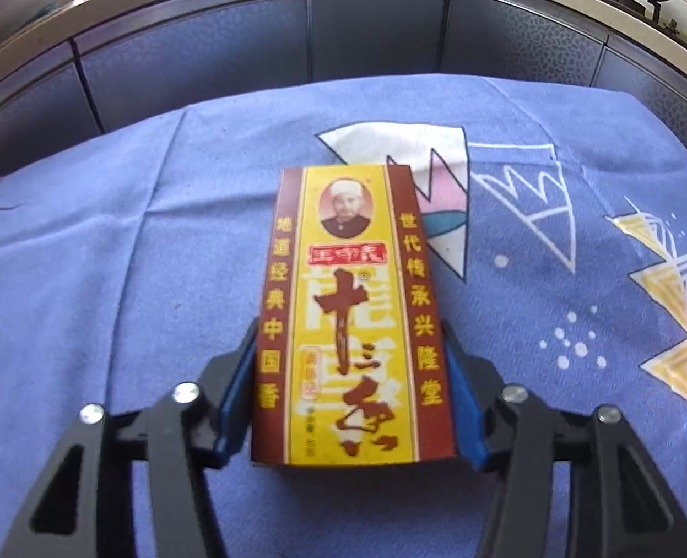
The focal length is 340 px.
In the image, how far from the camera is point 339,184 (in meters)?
0.141

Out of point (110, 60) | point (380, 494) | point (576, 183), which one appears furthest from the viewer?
point (110, 60)

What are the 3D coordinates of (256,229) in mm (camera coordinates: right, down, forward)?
(-42, -23, 158)

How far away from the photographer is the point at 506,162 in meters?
0.168

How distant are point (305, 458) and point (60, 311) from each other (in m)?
0.145

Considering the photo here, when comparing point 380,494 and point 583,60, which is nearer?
point 380,494

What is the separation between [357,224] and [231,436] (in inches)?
3.45

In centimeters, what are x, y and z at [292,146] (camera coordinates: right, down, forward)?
(-3.0, -7.8, 18.8)

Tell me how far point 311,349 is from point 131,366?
82 millimetres

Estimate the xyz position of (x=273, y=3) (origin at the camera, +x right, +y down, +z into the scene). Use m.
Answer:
(-0.114, -0.430, 0.399)

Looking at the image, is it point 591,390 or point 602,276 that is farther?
point 602,276

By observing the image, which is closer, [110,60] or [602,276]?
[602,276]

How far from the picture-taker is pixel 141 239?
0.509 feet

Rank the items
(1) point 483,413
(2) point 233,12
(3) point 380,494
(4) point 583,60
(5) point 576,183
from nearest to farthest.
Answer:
(1) point 483,413
(3) point 380,494
(5) point 576,183
(2) point 233,12
(4) point 583,60

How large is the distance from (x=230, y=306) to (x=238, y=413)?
6.1 cm

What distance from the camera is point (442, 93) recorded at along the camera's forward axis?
0.722 ft

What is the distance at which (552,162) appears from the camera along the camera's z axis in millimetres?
171

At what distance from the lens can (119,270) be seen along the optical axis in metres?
0.144

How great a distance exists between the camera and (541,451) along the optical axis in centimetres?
5.8

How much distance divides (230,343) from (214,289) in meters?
0.027

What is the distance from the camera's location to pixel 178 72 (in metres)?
0.399

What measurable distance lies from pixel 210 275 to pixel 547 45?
27.88 inches

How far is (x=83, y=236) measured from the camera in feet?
0.513
